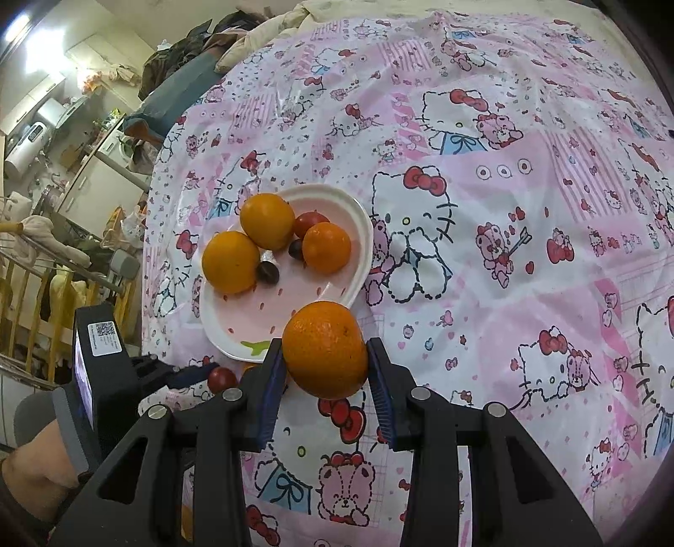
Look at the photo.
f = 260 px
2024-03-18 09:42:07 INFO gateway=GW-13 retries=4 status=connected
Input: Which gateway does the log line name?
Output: GW-13
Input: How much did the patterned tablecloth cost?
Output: Can't tell from the photo.
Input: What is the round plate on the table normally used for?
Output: It is normally used for serving or holding food.
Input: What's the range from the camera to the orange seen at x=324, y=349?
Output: Approximately 9.6 centimetres.
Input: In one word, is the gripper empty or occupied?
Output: Occupied
